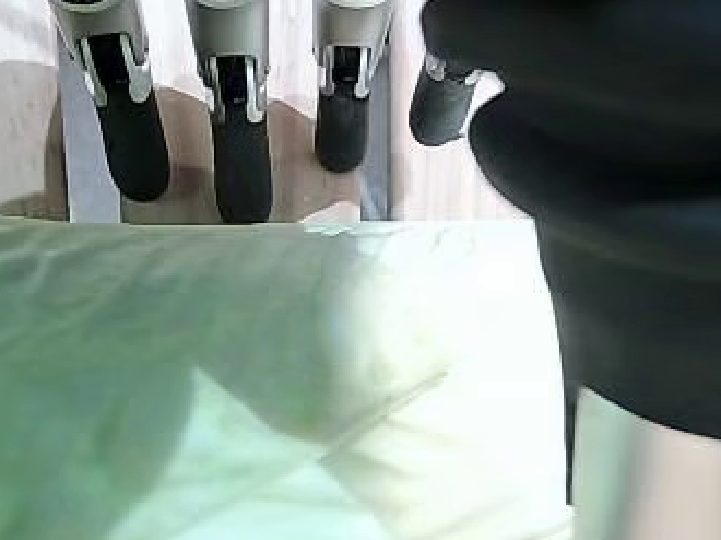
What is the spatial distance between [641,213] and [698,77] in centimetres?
1.2

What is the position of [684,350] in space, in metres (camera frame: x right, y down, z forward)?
(0.031, 0.008, 0.069)

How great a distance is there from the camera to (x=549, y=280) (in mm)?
77

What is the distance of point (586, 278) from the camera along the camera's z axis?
71 mm

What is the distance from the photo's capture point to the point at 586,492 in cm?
8.6

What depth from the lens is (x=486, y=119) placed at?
71 millimetres

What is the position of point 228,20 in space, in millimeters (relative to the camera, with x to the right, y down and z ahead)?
(-26, -48, 133)

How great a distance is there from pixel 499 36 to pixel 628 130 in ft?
0.043

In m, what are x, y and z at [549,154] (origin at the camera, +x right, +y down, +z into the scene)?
(0.017, -0.010, 0.065)

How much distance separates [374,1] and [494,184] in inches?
3.17

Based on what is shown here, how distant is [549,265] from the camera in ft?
0.248

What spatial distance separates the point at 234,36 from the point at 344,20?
0.89 inches

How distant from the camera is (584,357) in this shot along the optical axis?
7.7cm

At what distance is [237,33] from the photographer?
0.136m

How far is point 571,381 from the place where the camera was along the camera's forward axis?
81 millimetres

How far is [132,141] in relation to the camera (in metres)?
0.140
